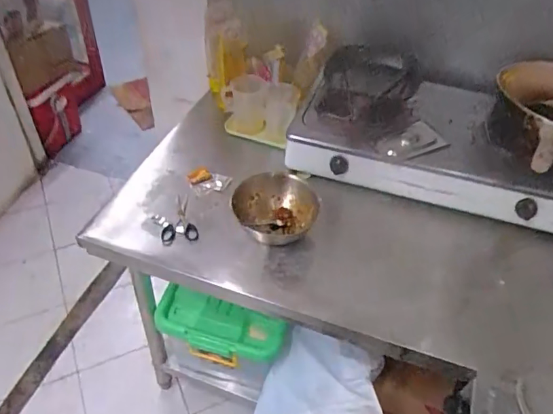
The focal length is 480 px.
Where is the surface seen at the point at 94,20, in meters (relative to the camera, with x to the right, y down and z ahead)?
(-0.812, -0.830, 2.118)

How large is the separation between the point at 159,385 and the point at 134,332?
0.769 feet

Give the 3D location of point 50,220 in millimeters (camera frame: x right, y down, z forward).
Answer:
(-959, 59, 2020)

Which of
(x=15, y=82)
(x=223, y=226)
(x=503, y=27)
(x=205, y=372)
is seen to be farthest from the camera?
(x=15, y=82)

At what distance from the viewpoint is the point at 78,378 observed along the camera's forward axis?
1.592 m

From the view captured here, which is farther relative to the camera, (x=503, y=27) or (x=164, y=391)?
(x=164, y=391)

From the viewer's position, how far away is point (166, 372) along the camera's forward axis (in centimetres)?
150.8

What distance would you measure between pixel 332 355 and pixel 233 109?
0.708 meters

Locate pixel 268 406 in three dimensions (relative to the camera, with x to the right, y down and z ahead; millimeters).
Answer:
(-21, 532, 1266)

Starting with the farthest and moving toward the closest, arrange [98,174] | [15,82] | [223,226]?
[98,174]
[15,82]
[223,226]

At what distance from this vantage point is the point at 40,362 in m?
1.695

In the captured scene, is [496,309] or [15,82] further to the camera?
[15,82]

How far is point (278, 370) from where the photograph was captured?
1.315 meters

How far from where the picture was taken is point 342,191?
46.56 inches

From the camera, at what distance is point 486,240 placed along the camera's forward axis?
108.7cm

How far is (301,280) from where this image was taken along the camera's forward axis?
1007mm

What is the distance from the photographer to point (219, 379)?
1.455 m

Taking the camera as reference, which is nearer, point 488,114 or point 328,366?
point 488,114

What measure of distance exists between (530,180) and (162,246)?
0.821 metres

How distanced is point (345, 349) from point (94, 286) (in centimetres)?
111.7

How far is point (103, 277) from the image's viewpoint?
190.0 centimetres

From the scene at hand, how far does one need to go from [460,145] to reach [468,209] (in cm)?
15.1

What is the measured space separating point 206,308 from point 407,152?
0.645 m
